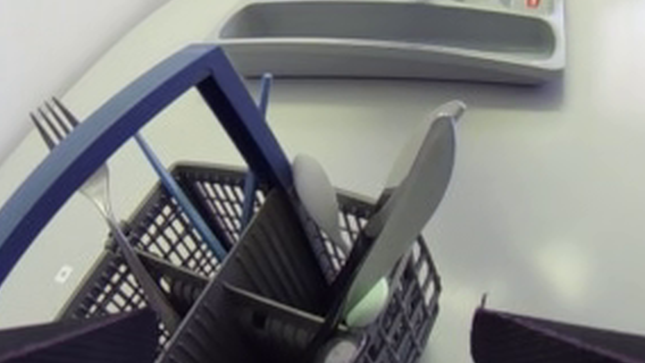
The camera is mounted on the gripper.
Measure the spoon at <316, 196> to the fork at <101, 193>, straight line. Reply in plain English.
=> approx 12 cm
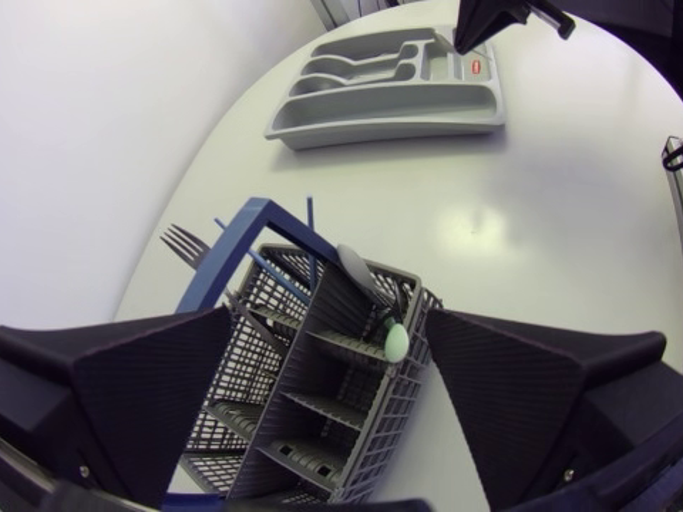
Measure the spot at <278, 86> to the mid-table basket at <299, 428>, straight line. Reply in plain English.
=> approx 69 cm
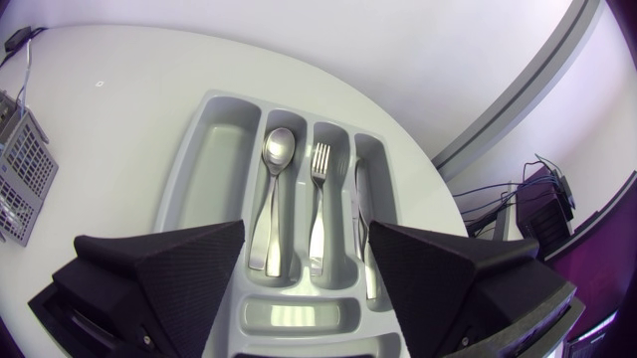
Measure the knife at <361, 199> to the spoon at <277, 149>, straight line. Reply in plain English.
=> approx 15 cm
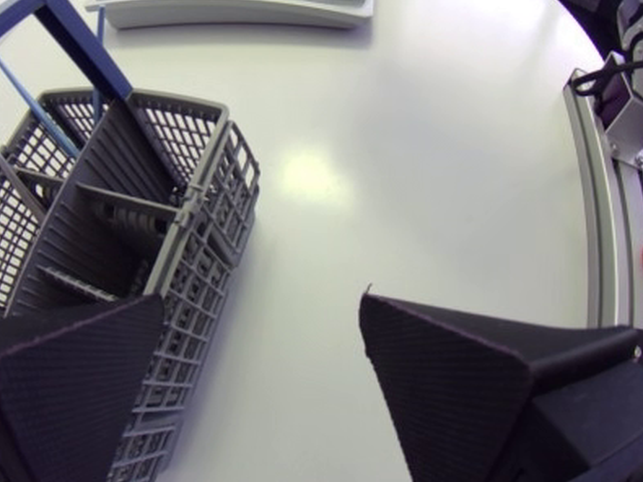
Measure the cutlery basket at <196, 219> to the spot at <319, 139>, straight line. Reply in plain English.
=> approx 18 cm
